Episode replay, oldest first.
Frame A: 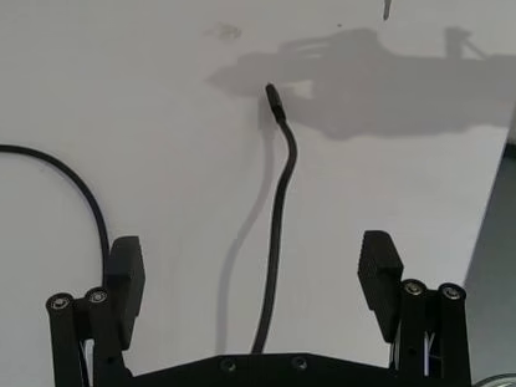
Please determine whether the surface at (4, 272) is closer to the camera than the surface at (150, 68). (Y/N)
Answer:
Y
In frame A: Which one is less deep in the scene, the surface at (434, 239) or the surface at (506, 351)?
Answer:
the surface at (434, 239)
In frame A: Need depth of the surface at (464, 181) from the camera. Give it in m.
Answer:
0.341 m
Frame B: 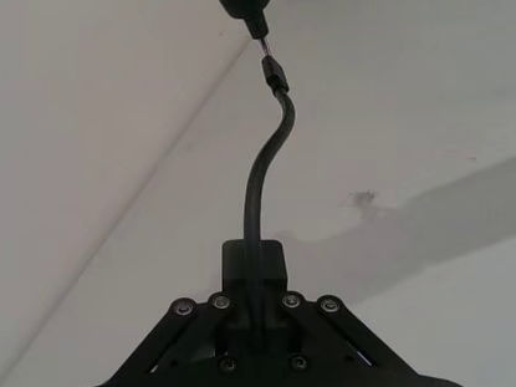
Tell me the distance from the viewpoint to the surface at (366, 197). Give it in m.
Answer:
0.408 m
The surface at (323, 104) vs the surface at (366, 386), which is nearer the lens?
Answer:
the surface at (366, 386)
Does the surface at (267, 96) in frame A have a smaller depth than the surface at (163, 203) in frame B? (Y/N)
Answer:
Y
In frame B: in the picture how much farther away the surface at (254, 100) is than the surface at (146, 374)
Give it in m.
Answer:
0.540 m
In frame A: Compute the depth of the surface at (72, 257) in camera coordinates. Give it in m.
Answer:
0.301 m
